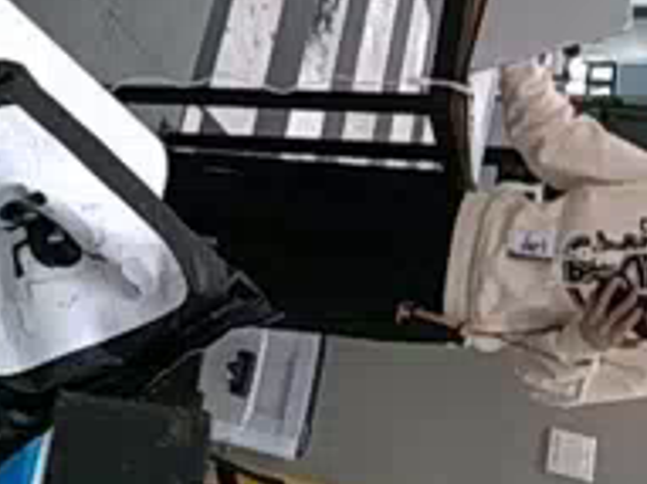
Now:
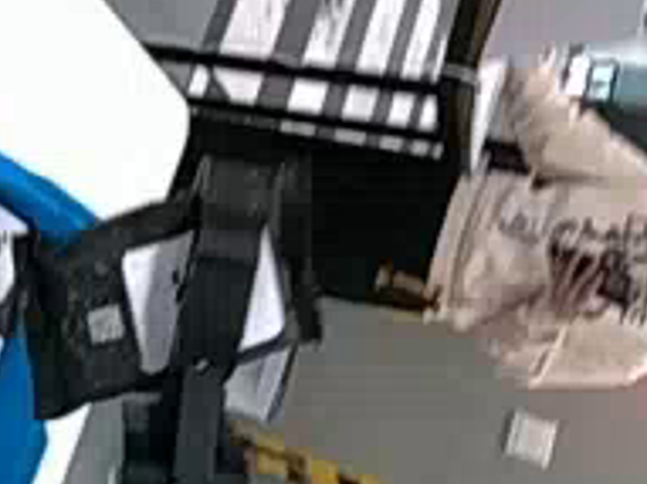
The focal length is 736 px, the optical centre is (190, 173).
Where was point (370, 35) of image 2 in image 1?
[363, 58]
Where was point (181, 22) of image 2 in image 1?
[168, 61]
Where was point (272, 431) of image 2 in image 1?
[298, 473]
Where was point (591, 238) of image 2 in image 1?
[606, 248]
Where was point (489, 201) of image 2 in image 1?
[495, 222]
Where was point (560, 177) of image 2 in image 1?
[562, 180]
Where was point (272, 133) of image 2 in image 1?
[273, 163]
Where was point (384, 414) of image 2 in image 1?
[416, 443]
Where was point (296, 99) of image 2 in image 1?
[293, 129]
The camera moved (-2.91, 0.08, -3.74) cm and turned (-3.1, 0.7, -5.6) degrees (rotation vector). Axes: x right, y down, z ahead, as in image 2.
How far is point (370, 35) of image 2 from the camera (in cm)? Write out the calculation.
Match in image 1: (363, 58)
Lens distortion: small
Corrected for the turn = (363, 58) rotated by (3.1, -0.7, 5.6) degrees = (368, 34)
Shift in x = 368 - 370 = -2 px, too small to triangulate
Depth by eye ~ 411.0 cm
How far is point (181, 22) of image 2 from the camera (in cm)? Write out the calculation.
Match in image 1: (168, 61)
Lens distortion: small
Corrected for the turn = (168, 61) rotated by (3.1, -0.7, 5.6) degrees = (172, 18)
Shift in x = 172 - 181 = -9 px, too small to triangulate
Depth by eye ~ 226.3 cm
